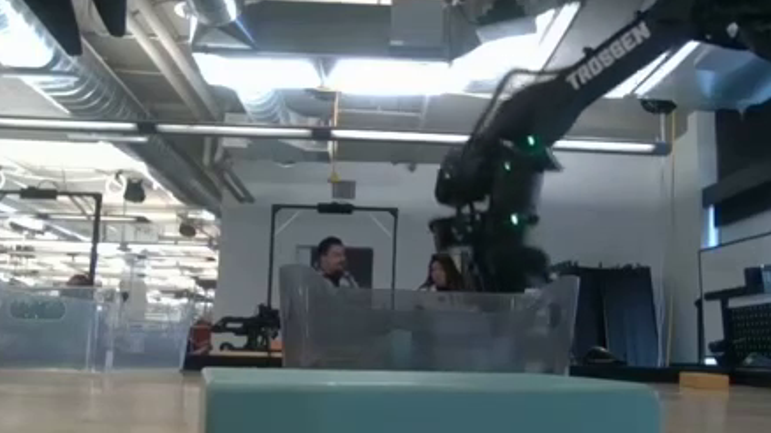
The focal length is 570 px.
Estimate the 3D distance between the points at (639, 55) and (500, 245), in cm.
24.0
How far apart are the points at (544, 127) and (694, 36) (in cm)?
16.5
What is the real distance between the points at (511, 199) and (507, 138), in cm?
7.3
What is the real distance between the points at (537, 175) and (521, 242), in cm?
8.0
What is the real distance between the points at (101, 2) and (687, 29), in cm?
52.3
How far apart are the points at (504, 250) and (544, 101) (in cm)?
18.2
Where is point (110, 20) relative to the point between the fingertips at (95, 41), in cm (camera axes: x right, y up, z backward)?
1.9, 0.7, 1.8
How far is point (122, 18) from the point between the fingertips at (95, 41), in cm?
2.8
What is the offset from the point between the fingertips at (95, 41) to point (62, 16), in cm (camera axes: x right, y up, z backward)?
-2.5, 1.9, -0.2
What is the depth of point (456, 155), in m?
0.736
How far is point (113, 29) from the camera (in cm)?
39.6
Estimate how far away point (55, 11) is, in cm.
40.8
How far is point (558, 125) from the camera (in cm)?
65.7
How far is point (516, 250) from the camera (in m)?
0.588
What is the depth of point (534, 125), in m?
0.640
